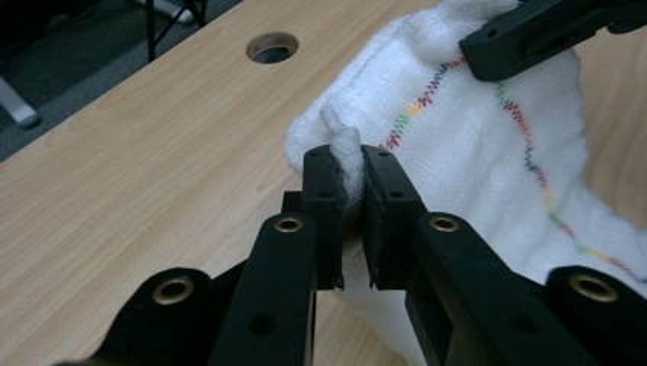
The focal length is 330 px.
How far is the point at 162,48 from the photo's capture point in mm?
1379

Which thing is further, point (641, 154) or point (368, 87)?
point (641, 154)

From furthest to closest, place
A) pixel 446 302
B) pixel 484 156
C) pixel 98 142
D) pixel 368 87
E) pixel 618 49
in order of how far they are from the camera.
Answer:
pixel 618 49 → pixel 98 142 → pixel 484 156 → pixel 368 87 → pixel 446 302

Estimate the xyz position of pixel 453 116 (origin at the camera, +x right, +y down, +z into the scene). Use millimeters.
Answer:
(51, -26, 128)

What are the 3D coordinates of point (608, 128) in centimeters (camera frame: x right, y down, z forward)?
(20.0, -3.7, 22.9)

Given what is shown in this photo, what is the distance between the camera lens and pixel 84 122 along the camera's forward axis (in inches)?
10.43

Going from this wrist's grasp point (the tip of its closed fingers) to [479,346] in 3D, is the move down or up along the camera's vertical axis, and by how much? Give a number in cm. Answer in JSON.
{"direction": "down", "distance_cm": 1.8}

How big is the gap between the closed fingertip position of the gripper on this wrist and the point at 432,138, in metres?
0.035

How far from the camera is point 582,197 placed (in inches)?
6.89

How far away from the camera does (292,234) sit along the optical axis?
71 millimetres

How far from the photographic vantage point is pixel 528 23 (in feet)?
0.354

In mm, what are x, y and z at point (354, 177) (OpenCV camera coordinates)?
(10, -1, 97)

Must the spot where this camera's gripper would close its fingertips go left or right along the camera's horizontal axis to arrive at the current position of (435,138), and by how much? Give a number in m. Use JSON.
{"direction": "right", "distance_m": 0.029}

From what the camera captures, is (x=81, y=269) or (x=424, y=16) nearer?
(x=424, y=16)

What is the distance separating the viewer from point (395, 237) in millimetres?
81

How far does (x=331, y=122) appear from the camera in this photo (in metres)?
0.103

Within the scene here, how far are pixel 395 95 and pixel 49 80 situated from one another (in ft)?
5.787

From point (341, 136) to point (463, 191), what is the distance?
54 millimetres

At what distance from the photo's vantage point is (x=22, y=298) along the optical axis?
0.614ft

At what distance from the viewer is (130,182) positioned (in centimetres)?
22.9

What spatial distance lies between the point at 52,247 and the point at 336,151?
0.681 ft

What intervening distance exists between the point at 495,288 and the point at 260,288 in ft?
0.130

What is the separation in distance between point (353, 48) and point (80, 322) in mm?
281

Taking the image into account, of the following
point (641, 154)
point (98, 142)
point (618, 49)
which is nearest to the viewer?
point (641, 154)

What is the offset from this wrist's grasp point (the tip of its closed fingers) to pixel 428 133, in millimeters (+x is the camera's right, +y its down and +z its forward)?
(26, -24, 1)

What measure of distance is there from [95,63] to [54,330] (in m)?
1.615

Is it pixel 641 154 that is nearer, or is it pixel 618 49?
pixel 641 154
